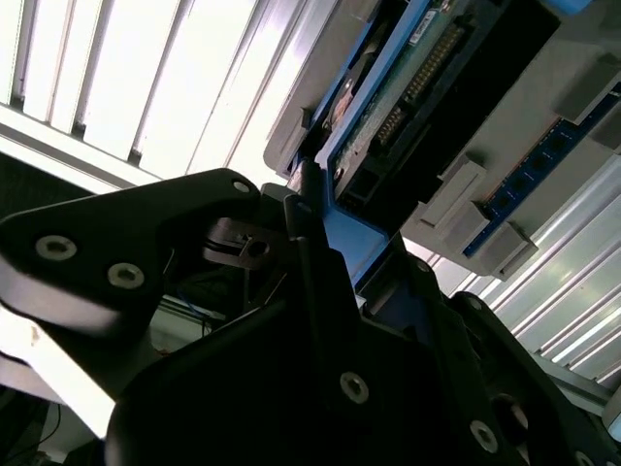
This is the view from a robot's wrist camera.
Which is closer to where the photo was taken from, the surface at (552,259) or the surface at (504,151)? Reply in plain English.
The surface at (504,151) is the nearer one.
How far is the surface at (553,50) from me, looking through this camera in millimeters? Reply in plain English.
Somewhere near 227 millimeters.
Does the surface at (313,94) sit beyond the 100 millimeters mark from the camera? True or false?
true
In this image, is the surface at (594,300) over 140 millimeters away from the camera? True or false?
true
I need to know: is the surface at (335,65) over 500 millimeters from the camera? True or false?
false
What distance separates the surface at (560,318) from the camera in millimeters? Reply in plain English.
It's 344 millimeters away.
